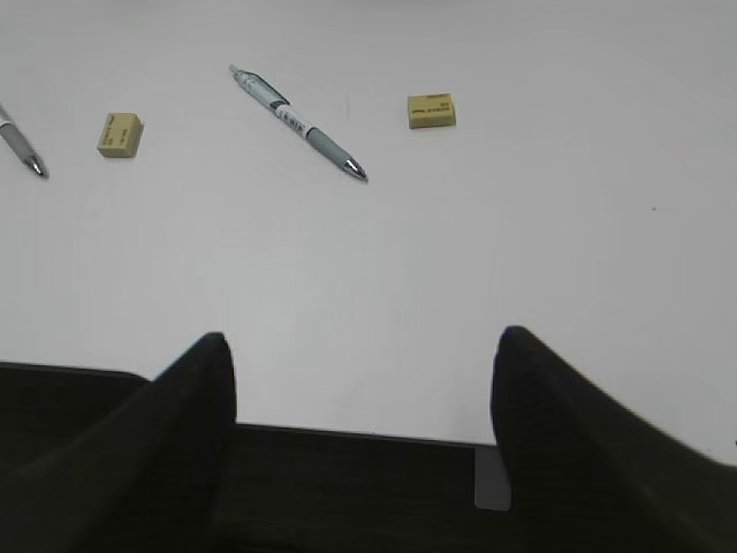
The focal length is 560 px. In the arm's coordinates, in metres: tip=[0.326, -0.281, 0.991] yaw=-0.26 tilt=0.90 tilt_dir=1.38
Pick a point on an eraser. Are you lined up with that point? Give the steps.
Eraser: at (433, 110)
Going straight down, the gripper lands at: (403, 524)
Offset right in the picture ~ 0.039 m
Offset up in the picture ~ 0.244 m
Picture right, in the arm's axes = (cos(yaw), sin(yaw)) = (cos(-0.26), sin(-0.26)) = (0.966, -0.257)
Picture up, in the arm's axes = (-sin(yaw), cos(yaw)) = (0.257, 0.966)
Move = offset right * picture right + offset up * picture up = 0.039 * (0.966, -0.257) + 0.244 * (0.257, 0.966) = (0.100, 0.226) m
New position = tip + move = (0.326, -0.281) + (0.100, 0.226) = (0.426, -0.055) m
Length of the move = sqrt(0.100**2 + 0.226**2) = 0.247 m
Lined up (within 0.02 m)? 0.247 >= 0.02, so no
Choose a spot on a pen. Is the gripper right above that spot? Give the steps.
Pen: at (251, 83)
Going straight down, the gripper lands at: (403, 524)
Offset right in the picture ~ -0.096 m
Offset up in the picture ~ 0.280 m
Picture right, in the arm's axes = (cos(yaw), sin(yaw)) = (cos(-0.26), sin(-0.26)) = (0.966, -0.257)
Picture up, in the arm's axes = (-sin(yaw), cos(yaw)) = (0.257, 0.966)
Move = offset right * picture right + offset up * picture up = -0.096 * (0.966, -0.257) + 0.280 * (0.257, 0.966) = (-0.021, 0.295) m
New position = tip + move = (0.326, -0.281) + (-0.021, 0.295) = (0.305, 0.014) m
Length of the move = sqrt((-0.021)**2 + 0.295**2) = 0.296 m
Lined up (within 0.02 m)? 0.296 >= 0.02, so no
